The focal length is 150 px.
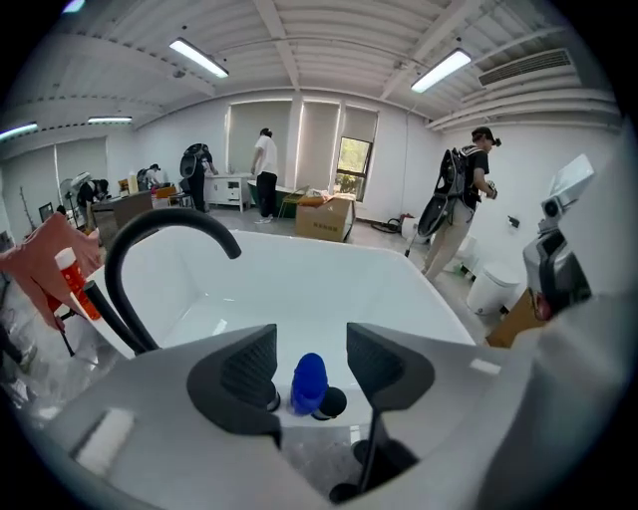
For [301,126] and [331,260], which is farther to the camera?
[301,126]

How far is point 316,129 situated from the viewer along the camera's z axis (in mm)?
2863

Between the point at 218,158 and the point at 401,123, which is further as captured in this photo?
the point at 218,158

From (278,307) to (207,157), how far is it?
337.2 cm

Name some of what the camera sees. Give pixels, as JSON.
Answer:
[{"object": "blue bottle", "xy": [307, 383]}]

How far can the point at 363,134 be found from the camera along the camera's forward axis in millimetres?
2862

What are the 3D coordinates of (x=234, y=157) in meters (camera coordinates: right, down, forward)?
(-1.977, -2.327, 3.097)

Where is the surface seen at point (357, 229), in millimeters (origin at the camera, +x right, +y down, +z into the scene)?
(890, -468, 3060)

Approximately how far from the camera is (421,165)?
2829 mm

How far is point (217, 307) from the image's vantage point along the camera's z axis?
2.719ft

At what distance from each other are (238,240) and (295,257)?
33.7 cm

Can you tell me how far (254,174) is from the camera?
221.4cm

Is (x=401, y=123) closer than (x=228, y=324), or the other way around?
(x=228, y=324)

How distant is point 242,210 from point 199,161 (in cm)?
136.3

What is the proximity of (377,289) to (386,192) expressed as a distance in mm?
3283

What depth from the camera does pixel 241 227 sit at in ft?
7.671

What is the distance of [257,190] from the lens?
235.1 cm

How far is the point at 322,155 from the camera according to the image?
3.130m
